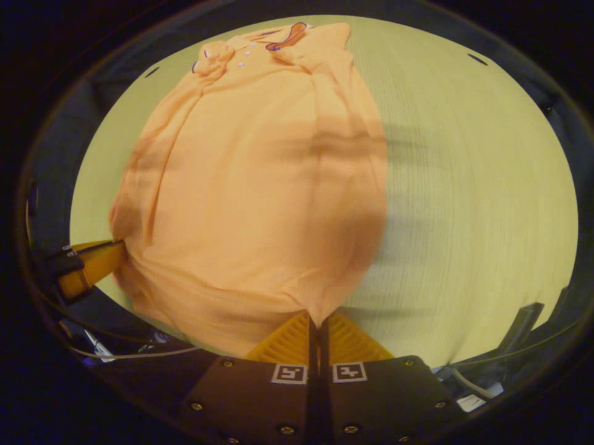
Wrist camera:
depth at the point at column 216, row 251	15.4 cm.
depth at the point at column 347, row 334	9.9 cm.
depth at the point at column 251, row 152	15.3 cm.
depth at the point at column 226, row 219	15.3 cm.
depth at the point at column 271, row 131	15.1 cm.
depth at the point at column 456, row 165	12.1 cm.
